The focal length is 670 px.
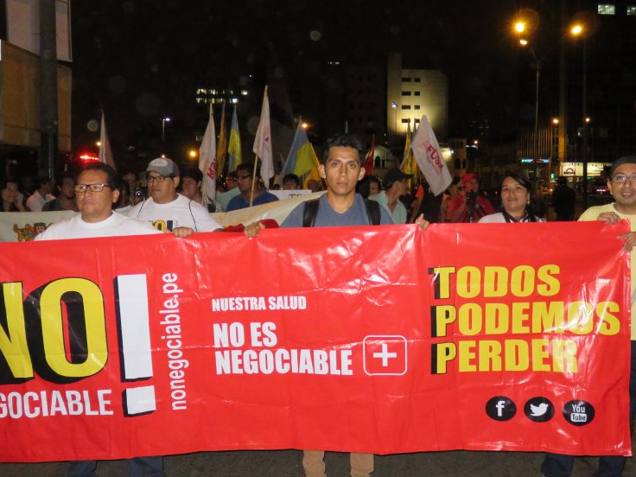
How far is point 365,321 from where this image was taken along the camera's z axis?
3.83 m

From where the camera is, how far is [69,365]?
3.83 m

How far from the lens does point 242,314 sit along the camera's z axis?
12.6 feet

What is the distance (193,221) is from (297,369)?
6.19 ft

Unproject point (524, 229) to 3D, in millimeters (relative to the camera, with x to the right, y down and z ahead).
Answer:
(1178, -52, 3808)

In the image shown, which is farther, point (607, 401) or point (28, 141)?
point (28, 141)

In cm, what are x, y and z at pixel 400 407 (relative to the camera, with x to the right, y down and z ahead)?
(46, 95, 378)

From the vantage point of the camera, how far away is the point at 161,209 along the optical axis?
5.30m

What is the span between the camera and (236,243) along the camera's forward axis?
3.89m

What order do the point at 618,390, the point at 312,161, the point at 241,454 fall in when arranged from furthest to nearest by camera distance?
the point at 312,161 → the point at 241,454 → the point at 618,390

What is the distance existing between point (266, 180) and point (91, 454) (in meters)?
8.02

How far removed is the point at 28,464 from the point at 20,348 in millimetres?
1178

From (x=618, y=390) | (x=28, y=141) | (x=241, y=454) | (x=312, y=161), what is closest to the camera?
(x=618, y=390)

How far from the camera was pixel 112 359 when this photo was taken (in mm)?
3820

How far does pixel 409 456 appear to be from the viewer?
453cm

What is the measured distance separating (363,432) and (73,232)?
2.03 m

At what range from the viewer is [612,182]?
360cm

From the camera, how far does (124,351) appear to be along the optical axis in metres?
3.82

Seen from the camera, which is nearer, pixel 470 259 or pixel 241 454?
pixel 470 259

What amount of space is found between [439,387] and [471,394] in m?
0.18

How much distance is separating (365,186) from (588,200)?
21.1 metres

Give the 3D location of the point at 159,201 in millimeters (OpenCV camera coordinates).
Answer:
(-1267, -294, 5361)

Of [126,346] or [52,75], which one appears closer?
[126,346]
